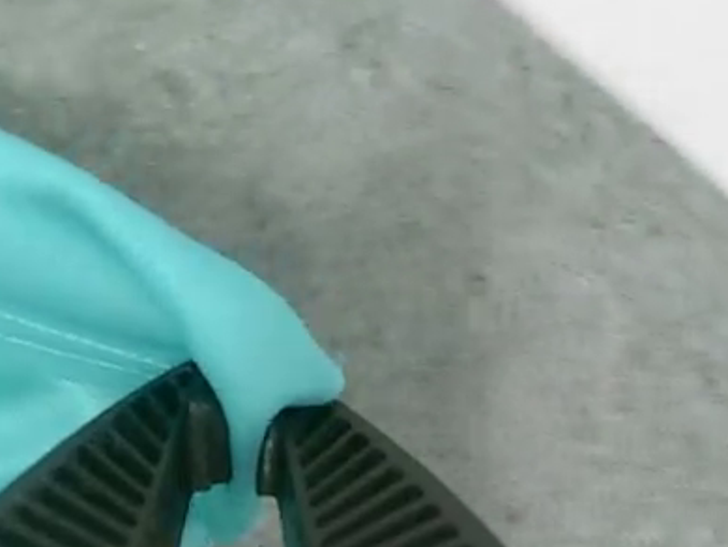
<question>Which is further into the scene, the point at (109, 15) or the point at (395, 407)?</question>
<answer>the point at (395, 407)</answer>
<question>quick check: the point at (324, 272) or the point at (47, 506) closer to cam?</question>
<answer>the point at (47, 506)</answer>
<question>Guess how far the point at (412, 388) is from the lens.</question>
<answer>25.7 centimeters</answer>
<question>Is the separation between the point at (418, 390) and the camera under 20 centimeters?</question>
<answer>no</answer>
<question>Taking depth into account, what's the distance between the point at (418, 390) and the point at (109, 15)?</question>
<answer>14.0 centimeters</answer>
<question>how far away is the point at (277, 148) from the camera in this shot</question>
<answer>24.2 centimeters</answer>
